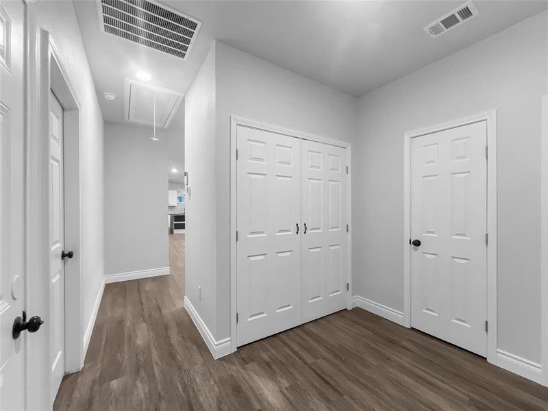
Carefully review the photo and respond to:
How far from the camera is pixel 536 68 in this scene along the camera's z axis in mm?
1843

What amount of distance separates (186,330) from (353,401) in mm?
1735

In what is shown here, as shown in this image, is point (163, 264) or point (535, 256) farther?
point (163, 264)

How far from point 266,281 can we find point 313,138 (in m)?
1.68

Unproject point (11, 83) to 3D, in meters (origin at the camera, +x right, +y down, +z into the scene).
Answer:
(-0.92, -0.42, 0.82)

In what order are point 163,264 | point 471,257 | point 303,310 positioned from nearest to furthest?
point 471,257, point 303,310, point 163,264

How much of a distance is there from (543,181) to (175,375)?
3.22m

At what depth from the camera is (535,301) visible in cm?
184

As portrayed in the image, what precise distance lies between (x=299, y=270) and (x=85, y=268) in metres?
2.10

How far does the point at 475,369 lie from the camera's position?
1.96 m

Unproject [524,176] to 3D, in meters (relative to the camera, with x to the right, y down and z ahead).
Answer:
(2.02, -0.23, 1.90)

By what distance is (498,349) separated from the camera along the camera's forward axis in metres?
2.01

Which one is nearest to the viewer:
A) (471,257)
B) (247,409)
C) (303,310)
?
(247,409)

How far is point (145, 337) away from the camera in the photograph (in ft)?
7.85

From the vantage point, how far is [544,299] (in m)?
1.80

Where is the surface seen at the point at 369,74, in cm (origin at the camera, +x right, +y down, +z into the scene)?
(109, -149, 269)

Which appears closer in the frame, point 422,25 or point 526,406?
point 526,406

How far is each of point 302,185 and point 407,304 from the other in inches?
69.9

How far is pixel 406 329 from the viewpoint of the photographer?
2.60 metres

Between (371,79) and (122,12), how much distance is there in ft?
8.27

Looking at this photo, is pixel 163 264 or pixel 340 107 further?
pixel 163 264

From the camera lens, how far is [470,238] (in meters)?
2.21

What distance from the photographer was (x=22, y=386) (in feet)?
2.96
